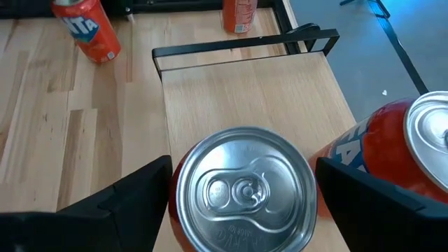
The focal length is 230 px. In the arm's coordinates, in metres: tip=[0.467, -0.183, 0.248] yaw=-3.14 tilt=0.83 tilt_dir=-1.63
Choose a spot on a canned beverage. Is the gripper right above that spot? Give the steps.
Canned beverage: at (243, 193)
Going straight down, the gripper lands at: (249, 164)
Error right in the picture ≈ -0.006 m
Error up in the picture ≈ -0.018 m
Picture right, in the arm's axes = (cos(yaw), sin(yaw)) = (cos(-3.14), sin(-3.14)) = (-1.000, -0.002)
Picture up, in the arm's axes = (-sin(yaw), cos(yaw)) = (0.002, -1.000)
Move = error right × picture right + error up × picture up = -0.006 × (-1.000, -0.002) + (-0.018) × (0.002, -1.000) = (0.006, 0.018) m
Target = tip + move = (0.467, -0.183) + (0.006, 0.018) = (0.473, -0.165) m
Length of the move = √(0.006² + 0.018²) = 0.019 m
Lined up (within 0.02 m)? 0.019 < 0.02, so yes
